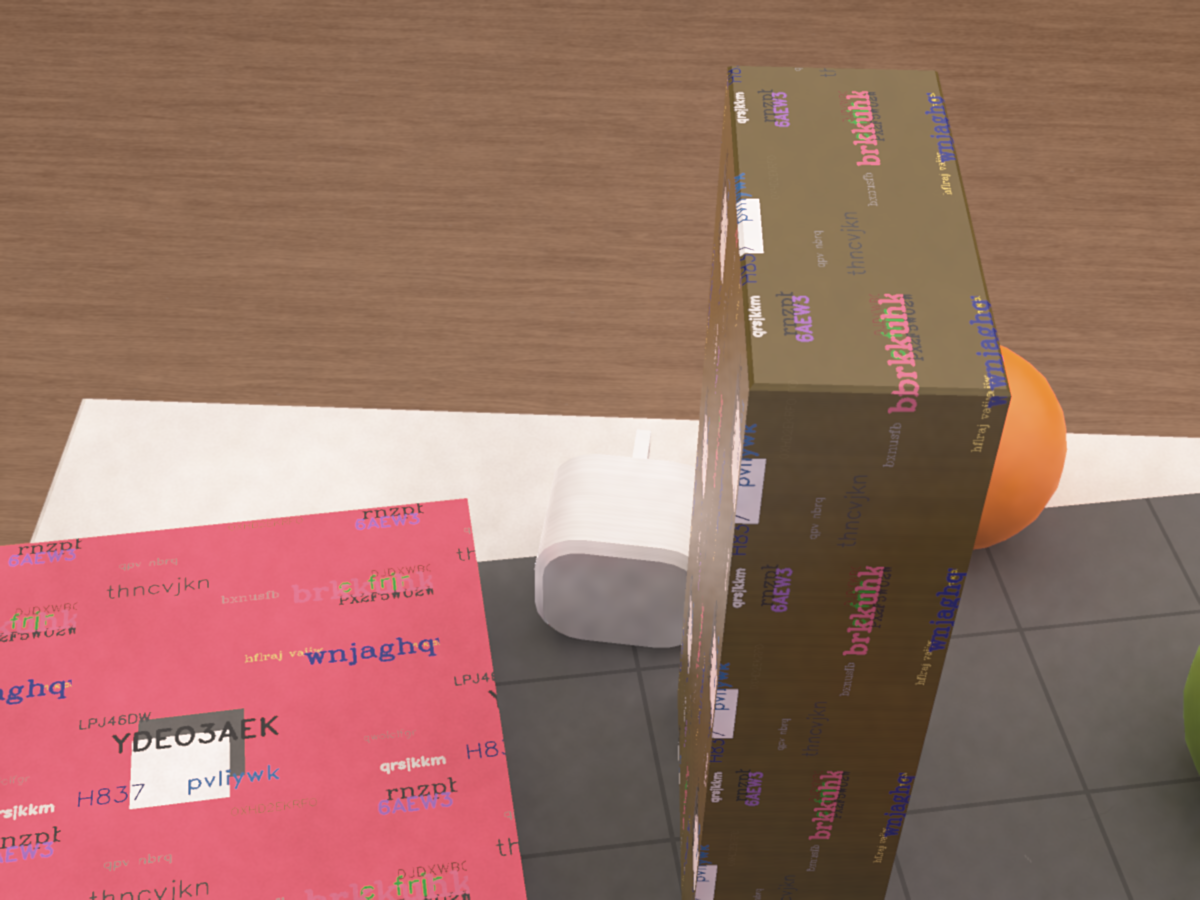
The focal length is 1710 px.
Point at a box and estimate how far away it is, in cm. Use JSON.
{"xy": [829, 479], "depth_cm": 26.9}
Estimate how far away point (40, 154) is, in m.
2.105
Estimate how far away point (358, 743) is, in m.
0.405
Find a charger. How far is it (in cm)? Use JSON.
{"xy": [617, 548], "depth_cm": 43.9}
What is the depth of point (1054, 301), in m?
1.935
